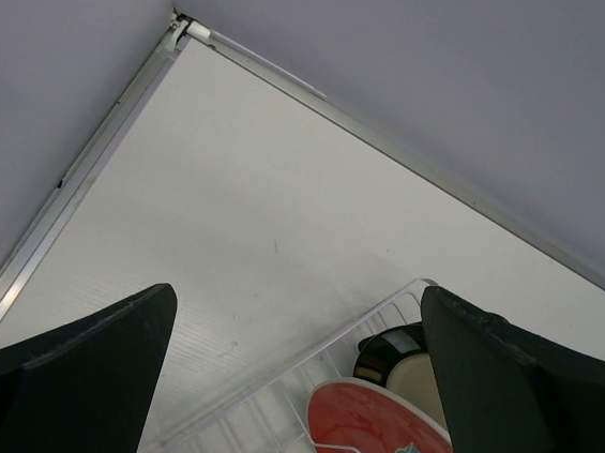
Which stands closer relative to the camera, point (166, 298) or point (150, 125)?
point (166, 298)

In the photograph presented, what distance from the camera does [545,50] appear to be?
0.409 m

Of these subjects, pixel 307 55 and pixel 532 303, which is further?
pixel 532 303

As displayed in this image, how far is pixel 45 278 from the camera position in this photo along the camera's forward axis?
1.217 ft

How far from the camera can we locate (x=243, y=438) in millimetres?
388

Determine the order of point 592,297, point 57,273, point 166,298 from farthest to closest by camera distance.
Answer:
point 592,297 > point 57,273 > point 166,298

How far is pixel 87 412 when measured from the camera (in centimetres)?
9.2

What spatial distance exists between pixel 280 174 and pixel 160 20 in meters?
0.223

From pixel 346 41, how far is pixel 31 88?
0.323 metres

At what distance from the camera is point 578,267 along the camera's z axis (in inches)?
26.18

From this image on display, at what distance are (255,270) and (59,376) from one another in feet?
1.194

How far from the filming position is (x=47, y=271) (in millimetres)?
373

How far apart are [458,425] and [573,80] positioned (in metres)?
0.444

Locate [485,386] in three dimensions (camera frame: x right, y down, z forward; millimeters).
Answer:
(42, 37, 93)

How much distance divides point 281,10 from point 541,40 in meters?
0.272

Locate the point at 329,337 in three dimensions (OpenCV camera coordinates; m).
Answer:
(0.030, 0.122, 0.454)

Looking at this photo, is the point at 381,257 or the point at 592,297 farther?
the point at 592,297

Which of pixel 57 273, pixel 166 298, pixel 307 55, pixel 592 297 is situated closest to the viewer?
pixel 166 298

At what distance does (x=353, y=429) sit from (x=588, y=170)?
17.22 inches

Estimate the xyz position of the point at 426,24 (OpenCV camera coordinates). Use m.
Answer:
(0.127, -0.207, 0.431)

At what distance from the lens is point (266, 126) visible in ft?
1.668

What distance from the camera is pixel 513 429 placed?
0.080 meters

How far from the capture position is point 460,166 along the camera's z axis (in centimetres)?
59.8
